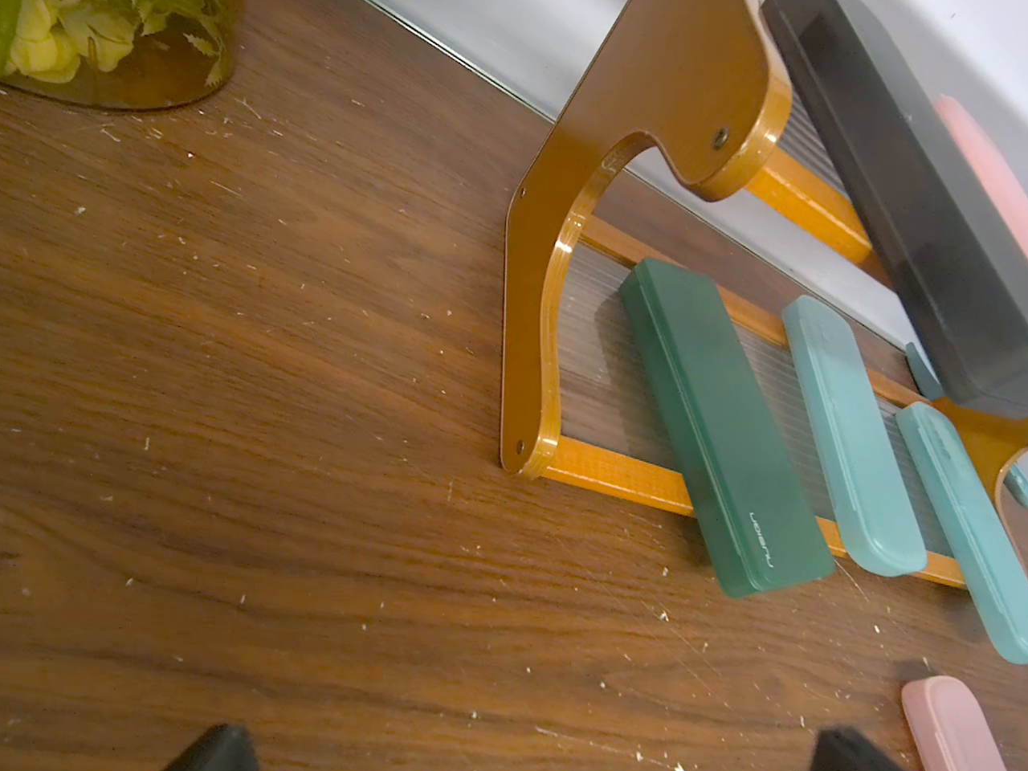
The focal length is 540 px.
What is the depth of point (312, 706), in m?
0.188
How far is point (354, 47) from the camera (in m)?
0.344
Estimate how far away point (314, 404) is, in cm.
23.3
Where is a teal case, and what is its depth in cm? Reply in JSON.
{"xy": [755, 516], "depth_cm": 28.0}
